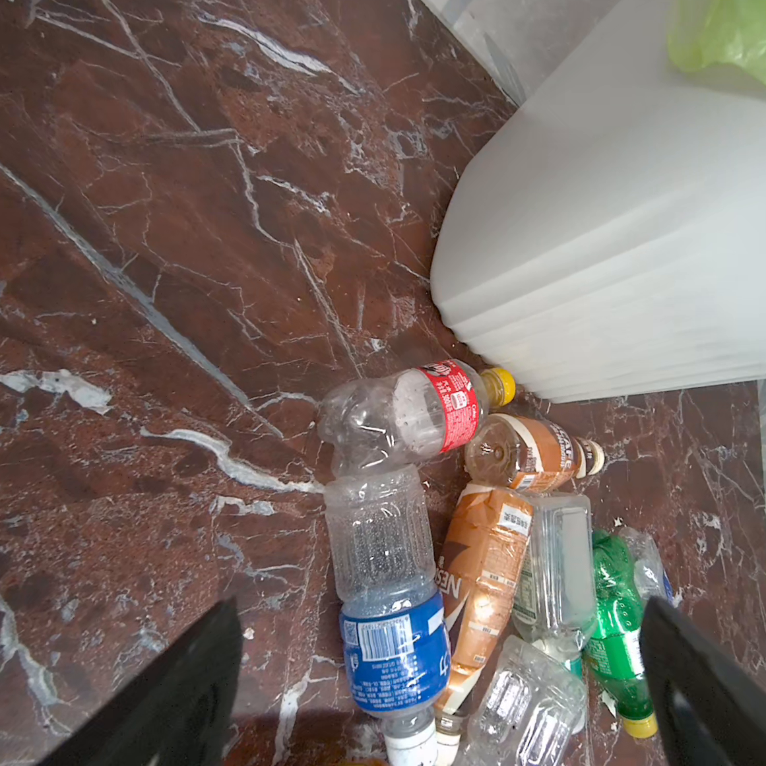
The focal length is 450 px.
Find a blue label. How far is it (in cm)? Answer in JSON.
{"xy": [400, 646], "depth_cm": 24.6}
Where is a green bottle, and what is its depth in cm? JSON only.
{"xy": [611, 654], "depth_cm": 37.2}
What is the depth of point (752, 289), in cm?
22.6
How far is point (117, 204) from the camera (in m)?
0.261
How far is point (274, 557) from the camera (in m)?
0.273
